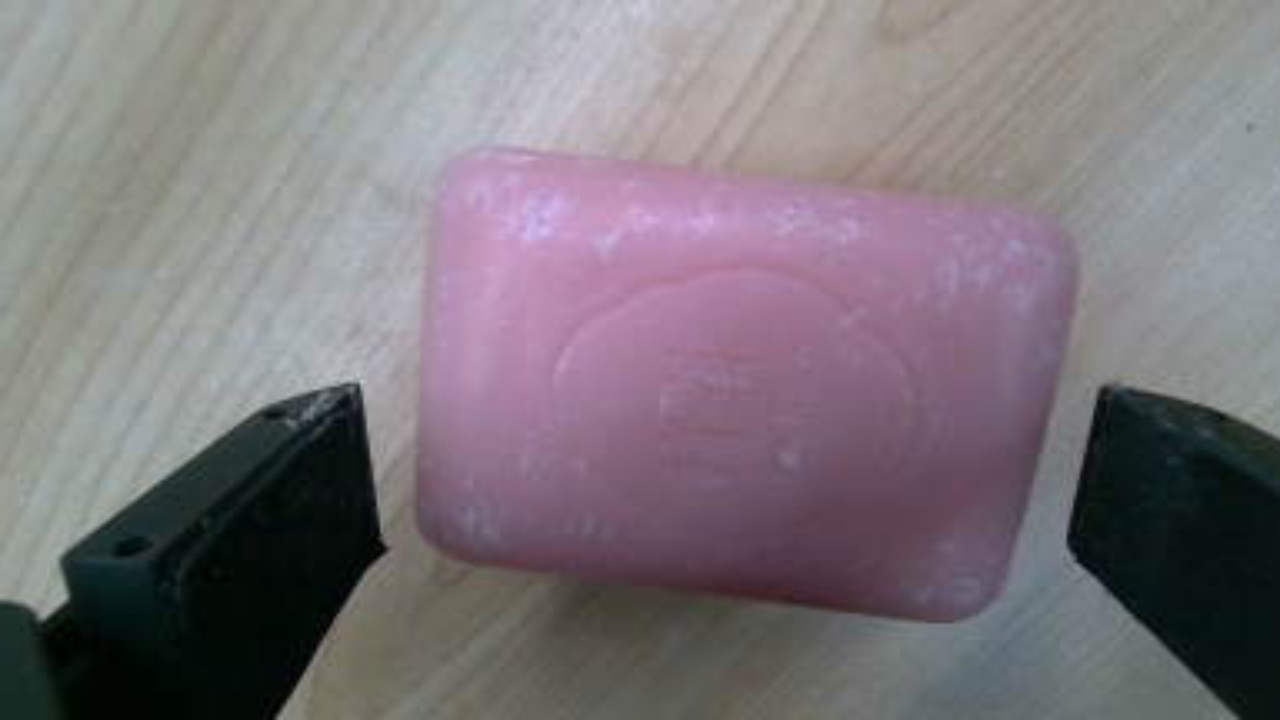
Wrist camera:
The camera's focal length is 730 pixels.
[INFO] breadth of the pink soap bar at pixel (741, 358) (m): 0.05
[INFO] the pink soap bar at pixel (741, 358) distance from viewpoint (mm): 82
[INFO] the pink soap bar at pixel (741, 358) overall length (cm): 7
